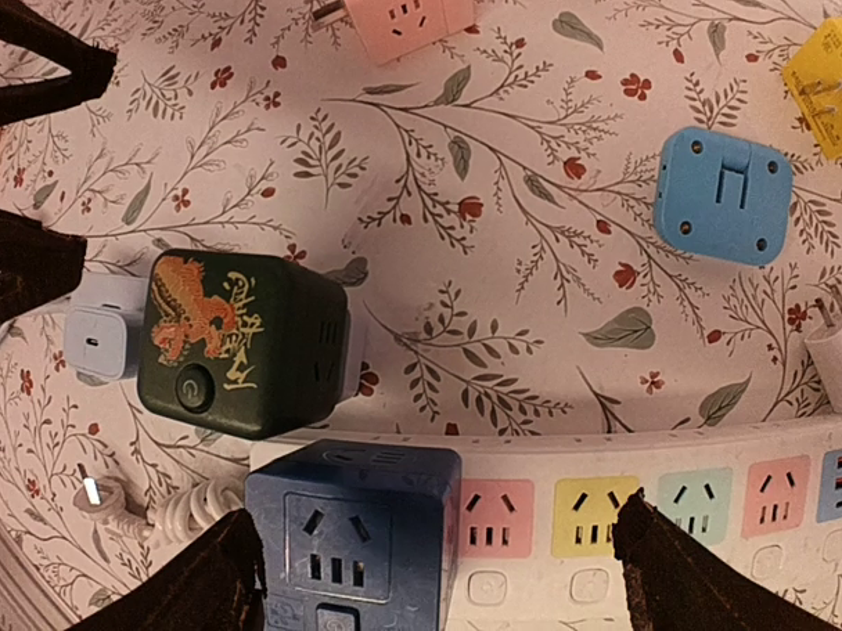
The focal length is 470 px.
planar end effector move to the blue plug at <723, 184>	Right: 0.126 m and up: 0.056 m.
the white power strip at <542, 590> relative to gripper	Right: 0.043 m, down: 0.088 m and forward: 0.033 m.
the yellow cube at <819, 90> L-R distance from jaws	Right: 0.205 m.
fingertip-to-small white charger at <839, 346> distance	0.198 m.
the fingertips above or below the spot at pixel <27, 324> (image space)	Below.
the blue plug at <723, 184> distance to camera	0.175 m.
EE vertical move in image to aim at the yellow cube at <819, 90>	Up.
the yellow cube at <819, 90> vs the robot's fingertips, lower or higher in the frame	Higher.
